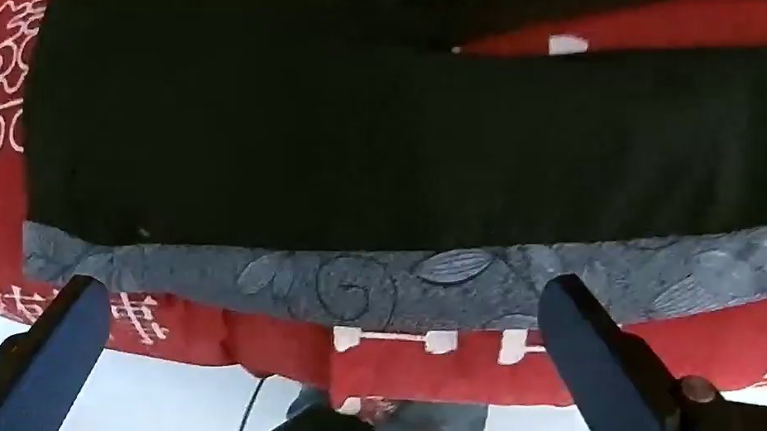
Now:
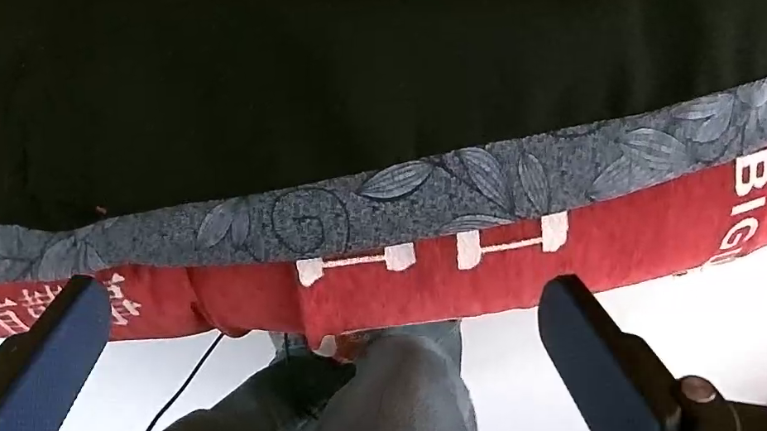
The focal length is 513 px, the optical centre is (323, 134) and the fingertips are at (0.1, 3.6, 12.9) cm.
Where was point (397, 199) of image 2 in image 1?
[450, 284]
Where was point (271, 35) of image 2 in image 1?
[348, 88]
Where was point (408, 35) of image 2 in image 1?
[492, 114]
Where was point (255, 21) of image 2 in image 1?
[334, 68]
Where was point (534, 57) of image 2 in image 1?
[620, 158]
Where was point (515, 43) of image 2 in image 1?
[603, 140]
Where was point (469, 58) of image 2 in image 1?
[552, 149]
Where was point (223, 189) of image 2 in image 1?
[271, 237]
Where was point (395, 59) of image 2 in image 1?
[475, 137]
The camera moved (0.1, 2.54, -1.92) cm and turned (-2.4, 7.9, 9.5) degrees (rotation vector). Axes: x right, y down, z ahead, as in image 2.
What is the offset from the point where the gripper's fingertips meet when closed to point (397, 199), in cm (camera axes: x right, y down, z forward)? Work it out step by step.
Same point in image 1: (450, 284)
Lens distortion: too large to triangulate
Depth ≈ 31.7 cm
Right of the camera = (x − centre x) × depth / focal length = (397 − 323) × 31.7 / 513 = 4.6 cm
Down from the camera = (y − centre y) × depth / focal length = (199 − 134) × 31.7 / 513 = 4.0 cm
Offset = (right, down, depth) − fingertips = (4.6, 4.0, 31.7) − (0.1, 3.6, 12.9) = (4.5, 0.4, 18.8) cm
Is that point where the fingertips would close? no
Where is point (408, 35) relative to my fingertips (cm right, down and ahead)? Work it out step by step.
Same point in image 1: (492, 114)
Lens distortion: small
Corrected for the turn = (492, 114) rotated by (2.4, -7.9, -9.5) degrees = (410, 72)
Parallax in y = 72 − 35 = 37 px
Pixels from centre = 72 − 134 = -62 px
Depth = (focal length × move down − pixels from centre × move ahead) / parallax = (513 × 2.54 − (-62) × (-1.92)) / 37 = (1303.02 − 119.04) / 37 = 1183.98 / 37 = 32.0 cm
Right of the camera = (x − centre x) × depth / focal length = (408 − 323) × 32.0 / 513 = 5.3 cm
Down from the camera = (y − centre y) × depth / focal length = (35 − 134) × 32.0 / 513 = -6.2 cm
Offset = (right, down, depth) − fingertips = (5.3, -6.2, 32.0) − (0.1, 3.6, 12.9) = (5.2, -9.8, 19.1) cm
Is that point where the fingertips would close? no
